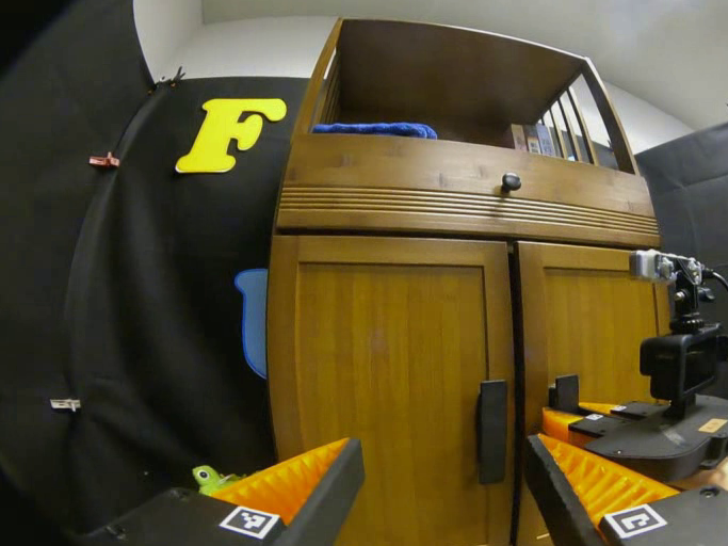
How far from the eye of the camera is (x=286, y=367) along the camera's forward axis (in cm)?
33.2

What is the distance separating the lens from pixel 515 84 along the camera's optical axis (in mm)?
692

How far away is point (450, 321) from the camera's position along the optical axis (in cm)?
35.5

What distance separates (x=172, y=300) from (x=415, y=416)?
0.693 metres

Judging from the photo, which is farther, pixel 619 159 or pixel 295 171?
pixel 619 159

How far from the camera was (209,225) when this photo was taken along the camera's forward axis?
0.810 meters

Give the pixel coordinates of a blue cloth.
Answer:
(374, 129)

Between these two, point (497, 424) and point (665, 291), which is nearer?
point (497, 424)

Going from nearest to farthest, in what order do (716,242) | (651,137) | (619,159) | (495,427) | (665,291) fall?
1. (495,427)
2. (665,291)
3. (619,159)
4. (716,242)
5. (651,137)

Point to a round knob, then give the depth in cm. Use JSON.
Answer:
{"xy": [511, 181], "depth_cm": 38.1}

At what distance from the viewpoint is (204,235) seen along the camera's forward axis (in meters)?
0.804

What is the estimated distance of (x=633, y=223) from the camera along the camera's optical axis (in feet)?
1.259

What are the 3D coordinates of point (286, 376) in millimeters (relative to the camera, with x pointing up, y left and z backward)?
(-118, 84, -330)

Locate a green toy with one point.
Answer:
(214, 478)

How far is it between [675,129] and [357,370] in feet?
10.801

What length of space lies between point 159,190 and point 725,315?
1829mm

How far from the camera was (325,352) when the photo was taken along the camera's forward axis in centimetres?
34.2

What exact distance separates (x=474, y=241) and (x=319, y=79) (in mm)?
398

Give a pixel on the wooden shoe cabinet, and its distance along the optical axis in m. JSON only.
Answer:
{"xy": [390, 213], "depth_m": 0.376}

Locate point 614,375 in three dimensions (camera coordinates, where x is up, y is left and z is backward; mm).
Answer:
(-155, -317, -335)

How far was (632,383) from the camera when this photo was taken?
0.331 metres
